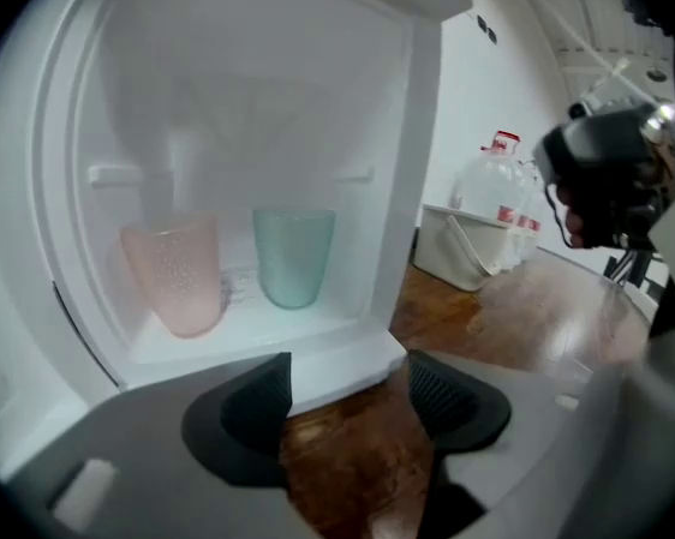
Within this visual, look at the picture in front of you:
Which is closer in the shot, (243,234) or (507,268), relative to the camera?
(243,234)

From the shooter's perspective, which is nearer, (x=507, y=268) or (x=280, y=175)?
(x=280, y=175)

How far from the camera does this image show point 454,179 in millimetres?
662

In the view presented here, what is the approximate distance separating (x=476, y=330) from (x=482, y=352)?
2.46 inches

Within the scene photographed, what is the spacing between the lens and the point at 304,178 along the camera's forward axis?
0.238 metres

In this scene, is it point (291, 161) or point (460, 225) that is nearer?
point (291, 161)

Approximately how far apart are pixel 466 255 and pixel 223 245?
0.525 m

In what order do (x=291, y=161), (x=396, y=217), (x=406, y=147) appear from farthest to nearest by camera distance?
(x=291, y=161) → (x=396, y=217) → (x=406, y=147)

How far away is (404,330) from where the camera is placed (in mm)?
302

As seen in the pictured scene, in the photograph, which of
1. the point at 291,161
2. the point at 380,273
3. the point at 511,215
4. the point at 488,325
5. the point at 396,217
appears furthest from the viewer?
the point at 511,215

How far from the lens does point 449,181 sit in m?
0.660

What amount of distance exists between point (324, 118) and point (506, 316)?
1.873 ft

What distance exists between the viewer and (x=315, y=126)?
0.687 feet

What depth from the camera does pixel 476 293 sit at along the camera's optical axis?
43.7 cm

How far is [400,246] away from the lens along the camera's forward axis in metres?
0.163

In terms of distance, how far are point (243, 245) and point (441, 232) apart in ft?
1.572

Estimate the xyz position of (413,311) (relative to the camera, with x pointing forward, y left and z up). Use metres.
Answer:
(0.354, -0.159, -0.089)

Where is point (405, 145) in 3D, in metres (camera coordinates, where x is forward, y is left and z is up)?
(0.118, -0.052, 0.097)

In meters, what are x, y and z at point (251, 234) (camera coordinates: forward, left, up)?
(0.244, 0.123, 0.049)

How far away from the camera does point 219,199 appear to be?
0.693 feet

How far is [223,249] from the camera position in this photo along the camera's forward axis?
239mm

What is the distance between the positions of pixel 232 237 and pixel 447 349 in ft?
1.242

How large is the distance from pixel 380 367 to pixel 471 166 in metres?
0.874
